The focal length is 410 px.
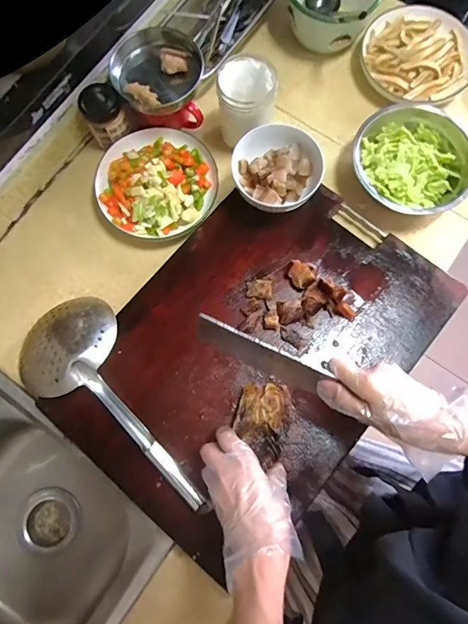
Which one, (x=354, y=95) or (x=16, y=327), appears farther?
(x=354, y=95)

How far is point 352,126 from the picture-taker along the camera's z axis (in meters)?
0.637

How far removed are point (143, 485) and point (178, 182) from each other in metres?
0.412

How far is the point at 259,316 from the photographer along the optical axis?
542 mm

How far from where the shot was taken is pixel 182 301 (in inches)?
22.32

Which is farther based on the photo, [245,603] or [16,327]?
[16,327]

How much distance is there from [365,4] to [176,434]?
710mm

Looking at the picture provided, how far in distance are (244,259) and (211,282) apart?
0.057m

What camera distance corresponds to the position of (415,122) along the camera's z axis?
60.6 cm

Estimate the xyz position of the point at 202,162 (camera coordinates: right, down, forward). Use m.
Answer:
(-0.048, -0.227, 0.616)

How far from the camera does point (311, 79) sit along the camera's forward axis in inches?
26.07

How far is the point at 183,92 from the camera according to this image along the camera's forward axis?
61.4 centimetres

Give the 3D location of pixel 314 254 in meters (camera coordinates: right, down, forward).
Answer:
(0.113, -0.080, 0.571)

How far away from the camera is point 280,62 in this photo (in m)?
0.671

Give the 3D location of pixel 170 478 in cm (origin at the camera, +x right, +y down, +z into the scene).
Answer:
(-7.6, 20.0, 48.7)

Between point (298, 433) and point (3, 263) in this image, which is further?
point (3, 263)

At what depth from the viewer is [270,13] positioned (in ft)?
2.254

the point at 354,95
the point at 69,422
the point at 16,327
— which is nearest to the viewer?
the point at 69,422

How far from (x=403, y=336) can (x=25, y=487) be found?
2.175 ft

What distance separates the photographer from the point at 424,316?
54.3 centimetres

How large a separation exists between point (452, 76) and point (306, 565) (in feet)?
2.479

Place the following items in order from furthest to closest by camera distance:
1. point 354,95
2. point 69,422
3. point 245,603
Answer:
point 354,95
point 69,422
point 245,603

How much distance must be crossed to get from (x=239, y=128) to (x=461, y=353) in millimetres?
1111
